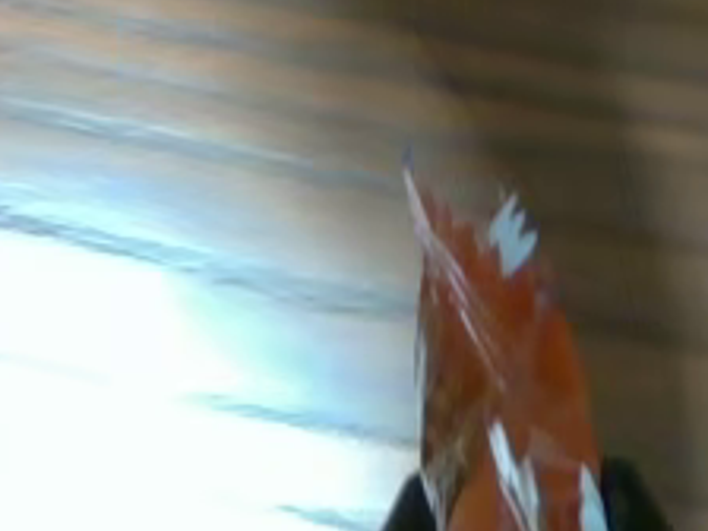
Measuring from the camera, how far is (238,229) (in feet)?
0.464

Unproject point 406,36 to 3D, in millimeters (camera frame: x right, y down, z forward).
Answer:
(7, -30, 134)

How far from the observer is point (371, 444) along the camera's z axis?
15.3 cm

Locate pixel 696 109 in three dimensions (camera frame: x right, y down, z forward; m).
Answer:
(0.048, -0.022, 0.138)

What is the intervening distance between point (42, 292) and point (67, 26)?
3.5 cm

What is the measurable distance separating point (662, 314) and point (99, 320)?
0.259 ft

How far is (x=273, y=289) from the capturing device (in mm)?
144

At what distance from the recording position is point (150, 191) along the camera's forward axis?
140 mm

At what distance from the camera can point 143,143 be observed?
13.7 cm

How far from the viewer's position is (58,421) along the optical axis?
0.150 meters

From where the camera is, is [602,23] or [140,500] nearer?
[602,23]

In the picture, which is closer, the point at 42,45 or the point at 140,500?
the point at 42,45

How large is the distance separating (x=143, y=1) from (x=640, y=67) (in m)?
0.066

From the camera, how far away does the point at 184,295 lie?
144 mm

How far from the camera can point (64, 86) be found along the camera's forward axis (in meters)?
0.135
